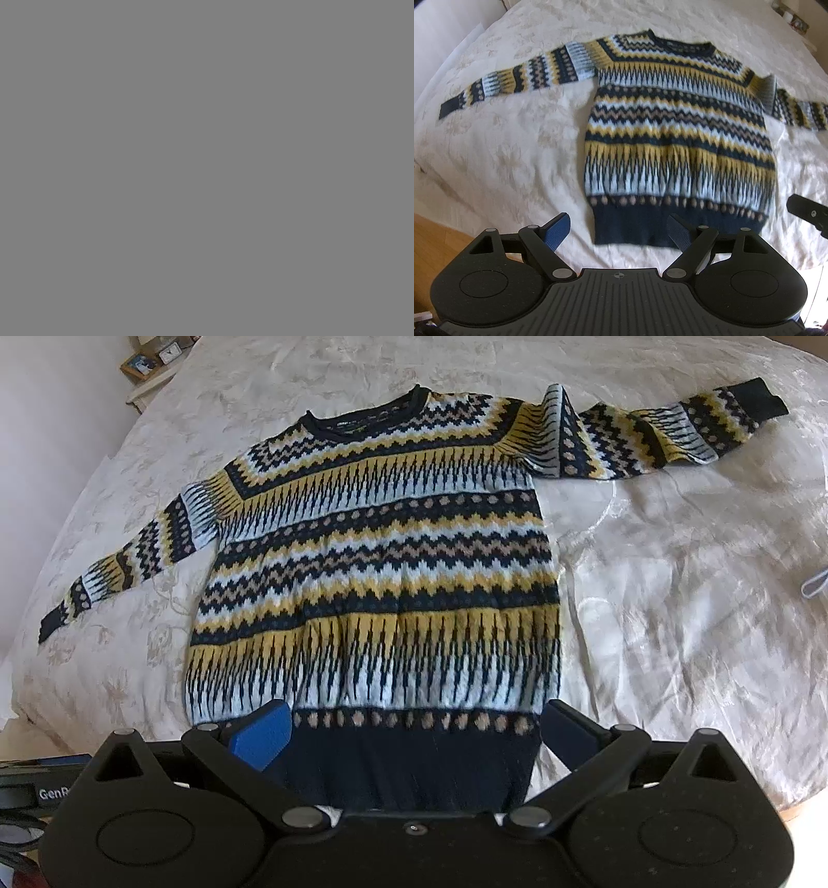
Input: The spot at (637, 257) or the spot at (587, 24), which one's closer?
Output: spot at (637, 257)
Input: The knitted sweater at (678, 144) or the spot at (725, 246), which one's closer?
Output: spot at (725, 246)
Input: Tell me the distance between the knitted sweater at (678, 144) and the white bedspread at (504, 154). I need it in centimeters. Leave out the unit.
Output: 30.5
